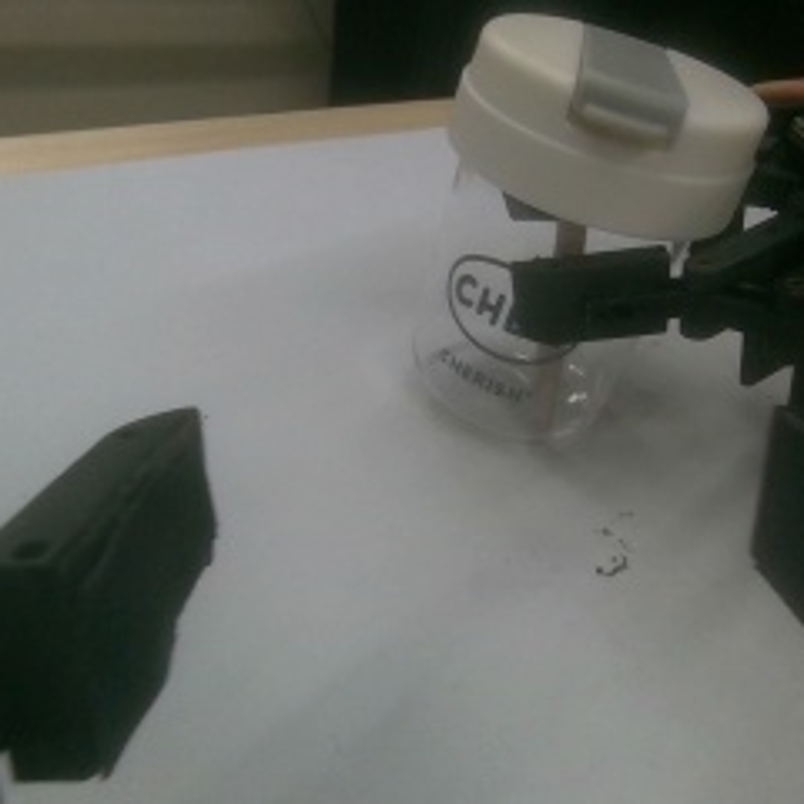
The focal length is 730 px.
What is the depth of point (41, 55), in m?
1.360
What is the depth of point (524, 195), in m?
0.181
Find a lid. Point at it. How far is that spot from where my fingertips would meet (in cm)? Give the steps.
Where the fingertips would meet: pixel (474, 450), depth ≈ 11.4 cm
Lid: pixel (608, 125), depth ≈ 16.3 cm
Forward = object depth − fingertip depth = 16.3 − 11.4 = 4.9 cm
Right of the fingertips ≈ 3.5 cm
Down from the fingertips ≈ -7.0 cm
Total distance = √(forward² + right² + down²) = √(4.9² + 3.5² + (-7.0)²) = 9.2 cm
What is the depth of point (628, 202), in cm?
17.5
